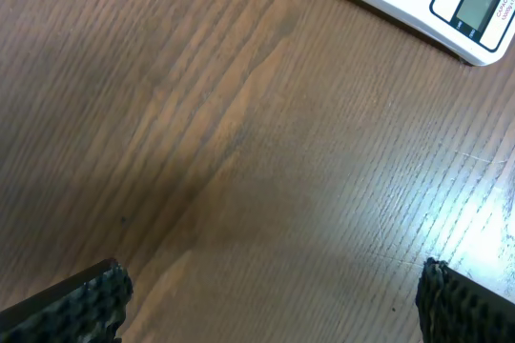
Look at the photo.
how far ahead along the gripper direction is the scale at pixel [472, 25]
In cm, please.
15.2
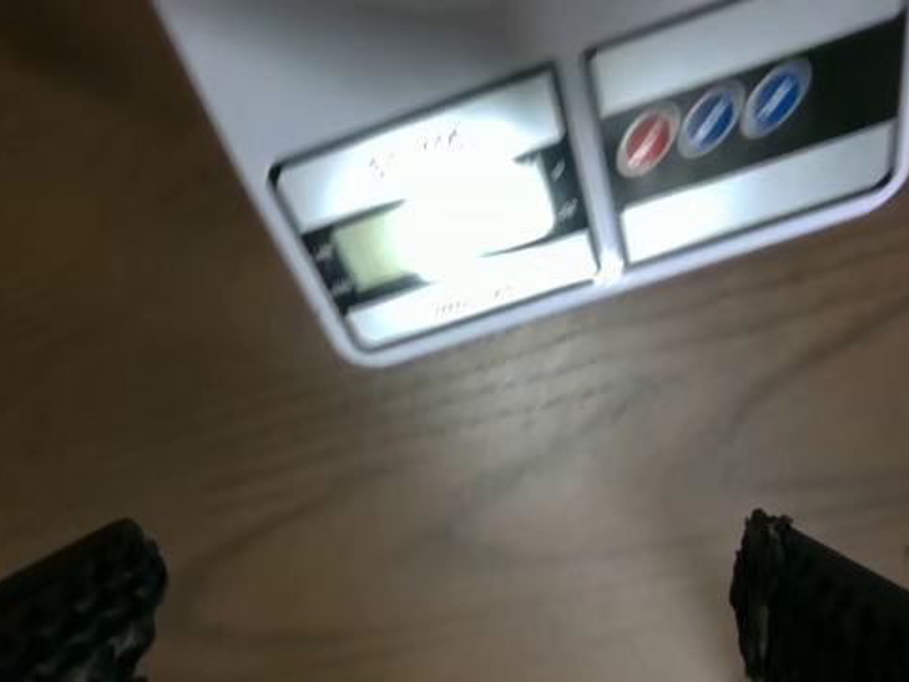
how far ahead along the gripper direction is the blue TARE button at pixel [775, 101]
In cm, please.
7.7
